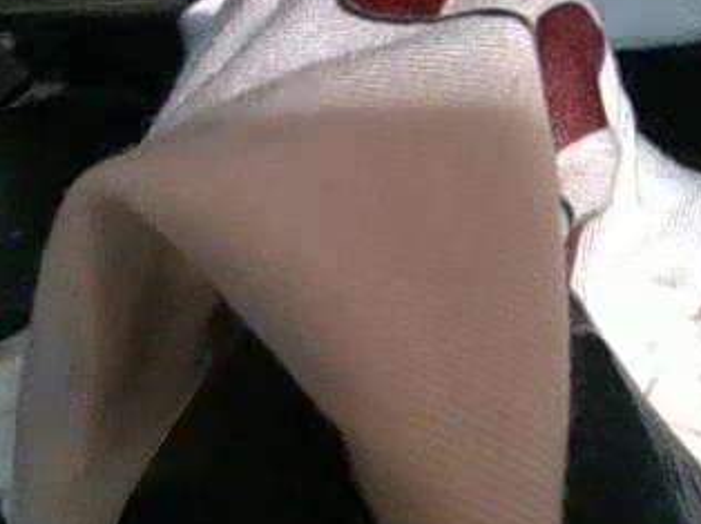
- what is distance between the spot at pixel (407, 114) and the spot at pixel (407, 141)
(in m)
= 0.002
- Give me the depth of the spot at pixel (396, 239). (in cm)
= 6.1
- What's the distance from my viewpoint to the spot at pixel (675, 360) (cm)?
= 10.4
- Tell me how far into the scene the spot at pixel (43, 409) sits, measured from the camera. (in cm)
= 8.2
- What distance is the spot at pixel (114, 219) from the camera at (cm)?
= 7.2
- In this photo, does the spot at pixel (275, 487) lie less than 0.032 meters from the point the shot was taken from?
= No.
